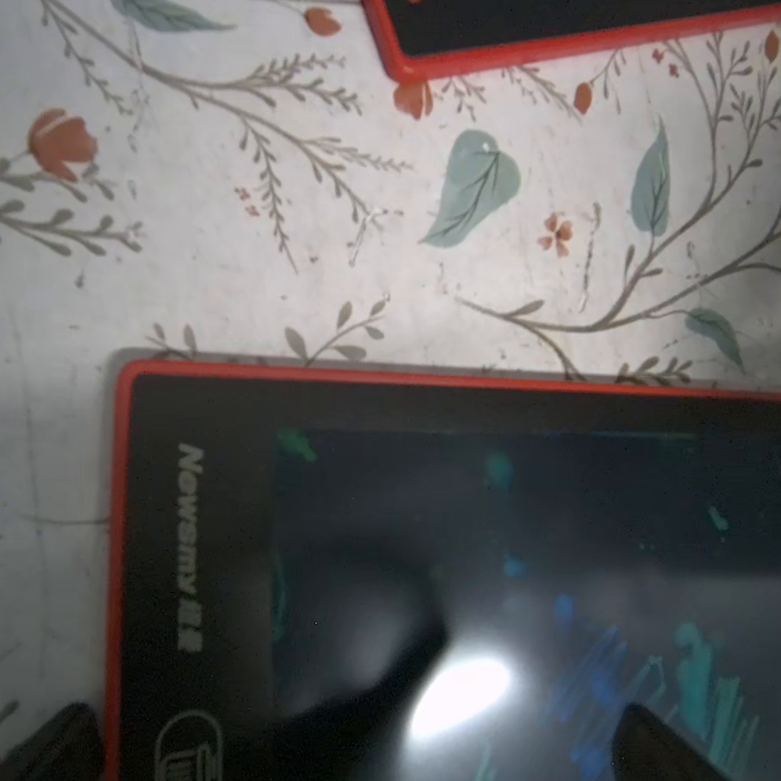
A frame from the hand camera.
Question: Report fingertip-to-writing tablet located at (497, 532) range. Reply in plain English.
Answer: About 5.2 cm from the writing tablet.

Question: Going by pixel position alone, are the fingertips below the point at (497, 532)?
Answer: Yes.

